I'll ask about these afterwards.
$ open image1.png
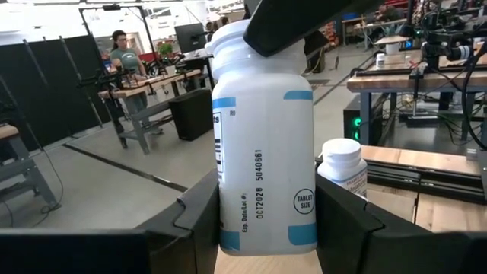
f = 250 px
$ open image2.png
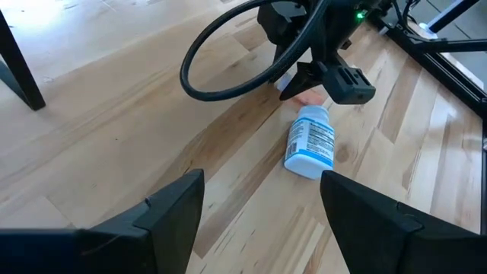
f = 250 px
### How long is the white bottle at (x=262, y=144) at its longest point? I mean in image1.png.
The true length of the white bottle at (x=262, y=144), not its pixel size, is 6.8 cm.

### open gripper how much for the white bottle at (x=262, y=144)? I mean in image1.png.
To fit around the white bottle at (x=262, y=144), the fingers should spread 3.4 cm.

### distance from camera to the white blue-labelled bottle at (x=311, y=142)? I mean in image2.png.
The white blue-labelled bottle at (x=311, y=142) appears at a camera distance of 27.5 cm.

